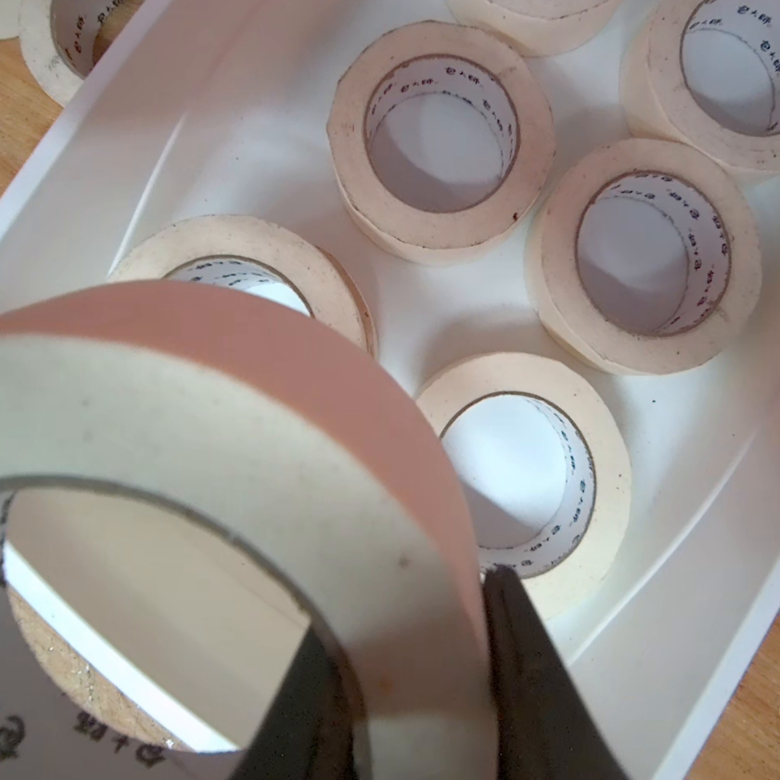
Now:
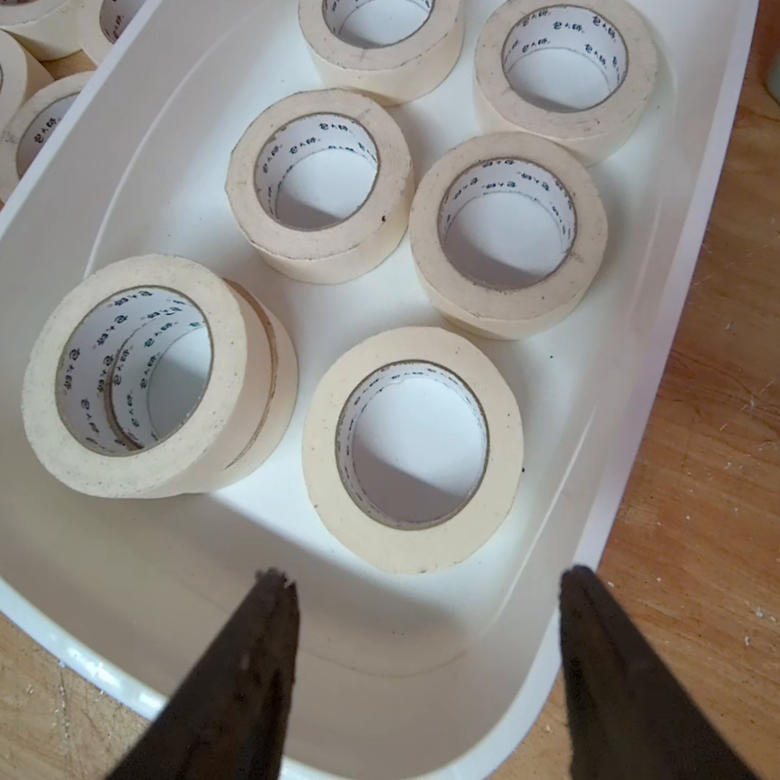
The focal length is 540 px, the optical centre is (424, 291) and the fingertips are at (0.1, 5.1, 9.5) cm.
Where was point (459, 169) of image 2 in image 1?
[609, 175]
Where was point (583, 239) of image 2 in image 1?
[733, 293]
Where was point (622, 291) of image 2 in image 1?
[758, 359]
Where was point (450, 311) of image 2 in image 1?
[567, 339]
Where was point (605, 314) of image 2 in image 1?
[734, 380]
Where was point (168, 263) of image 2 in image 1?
[271, 233]
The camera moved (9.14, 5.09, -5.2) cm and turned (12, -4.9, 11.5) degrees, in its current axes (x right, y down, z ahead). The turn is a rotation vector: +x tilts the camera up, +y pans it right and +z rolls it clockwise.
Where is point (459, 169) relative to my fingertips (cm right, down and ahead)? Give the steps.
Match in image 1: (609, 175)
Lens distortion: small
Without the rotation = (609, 175) rotated by (-12, 4.9, -11.5) degrees = (640, 248)
Disparity in x = 640 - 459 = 181 px
Pixels from centre = 640 - 424 = 216 px
Depth = (focal length * move right - pixels from centre * move ahead) / disparity = (540 * 9.14 - 216 * (-5.2)) / 181 = (4935.6 - (-1123.2)) / 181 = 6058.8 / 181 = 33.5 cm
Right of the camera ~ 2.2 cm
Down from the camera ~ -7.1 cm
From the fingertips = (right, down, depth) - fingertips = (2.2, -7.1, 33.5) - (0.1, 5.1, 9.5) = (2.1, -12.2, 24.0) cm
Would the fingertips close on that exact spot? no
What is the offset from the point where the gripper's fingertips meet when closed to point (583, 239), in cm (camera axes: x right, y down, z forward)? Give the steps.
Match in image 1: (733, 293)
Lens distortion: small
Without the rotation = (733, 293) rotated by (-12, 4.9, -11.5) degrees = (807, 339)
Disparity in x = 807 - 583 = 224 px
Pixels from centre = 807 - 424 = 383 px
Depth = (focal length * move right - pixels from centre * move ahead) / disparity = (540 * 9.14 - 383 * (-5.2)) / 224 = (4935.6 - (-1991.6)) / 224 = 6927.2 / 224 = 30.9 cm
Right of the camera ~ 9.1 cm
Down from the camera ~ -2.8 cm
From the fingertips = (right, down, depth) - fingertips = (9.1, -2.8, 30.9) - (0.1, 5.1, 9.5) = (9.0, -7.9, 21.4) cm
Would the fingertips close on that exact spot? no
